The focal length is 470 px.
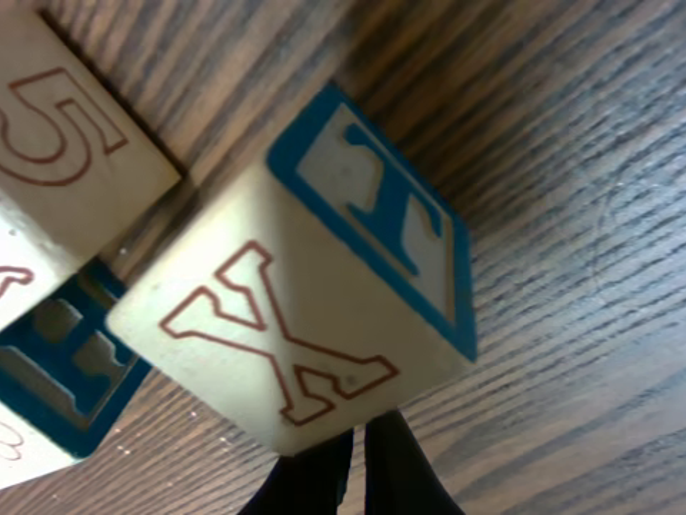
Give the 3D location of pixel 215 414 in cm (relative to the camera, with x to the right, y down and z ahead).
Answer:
(-3.0, 3.7, 10.9)

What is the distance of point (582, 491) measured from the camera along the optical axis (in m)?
0.10

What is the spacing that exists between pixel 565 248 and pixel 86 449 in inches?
3.18

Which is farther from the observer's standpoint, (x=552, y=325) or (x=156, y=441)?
(x=156, y=441)

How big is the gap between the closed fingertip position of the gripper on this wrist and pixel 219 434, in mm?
36

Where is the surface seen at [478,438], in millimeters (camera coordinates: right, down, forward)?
(28, 38, 96)

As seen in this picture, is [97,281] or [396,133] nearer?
[396,133]

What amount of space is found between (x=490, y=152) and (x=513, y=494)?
0.08m

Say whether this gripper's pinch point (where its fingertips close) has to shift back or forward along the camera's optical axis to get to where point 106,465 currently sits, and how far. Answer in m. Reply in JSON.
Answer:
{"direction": "forward", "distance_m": 0.039}

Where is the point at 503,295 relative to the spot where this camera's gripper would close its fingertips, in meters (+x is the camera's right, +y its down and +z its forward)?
(0.028, -0.028, -0.019)

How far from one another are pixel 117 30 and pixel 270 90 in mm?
23

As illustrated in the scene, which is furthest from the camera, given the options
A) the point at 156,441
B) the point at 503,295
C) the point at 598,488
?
the point at 156,441

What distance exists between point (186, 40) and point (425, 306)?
4.8 centimetres

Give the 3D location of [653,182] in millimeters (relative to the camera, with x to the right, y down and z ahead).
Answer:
(42, -10, 62)

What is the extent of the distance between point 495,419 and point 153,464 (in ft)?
0.31

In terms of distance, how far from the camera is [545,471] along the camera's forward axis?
0.10 meters

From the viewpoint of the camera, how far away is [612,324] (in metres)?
0.07

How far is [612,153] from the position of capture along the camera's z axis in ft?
0.20

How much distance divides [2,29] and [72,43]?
0.01 m

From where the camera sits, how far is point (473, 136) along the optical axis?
6.3 cm

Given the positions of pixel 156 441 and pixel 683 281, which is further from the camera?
pixel 156 441

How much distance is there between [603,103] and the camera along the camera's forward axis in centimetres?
5.8

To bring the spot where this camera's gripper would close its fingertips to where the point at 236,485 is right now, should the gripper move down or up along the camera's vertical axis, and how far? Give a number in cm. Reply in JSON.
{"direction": "down", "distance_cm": 2.8}

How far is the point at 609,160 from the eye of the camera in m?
0.06

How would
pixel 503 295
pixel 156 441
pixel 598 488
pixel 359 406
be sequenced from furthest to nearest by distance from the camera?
pixel 156 441 → pixel 598 488 → pixel 503 295 → pixel 359 406

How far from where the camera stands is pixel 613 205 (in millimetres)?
64

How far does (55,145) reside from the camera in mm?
55
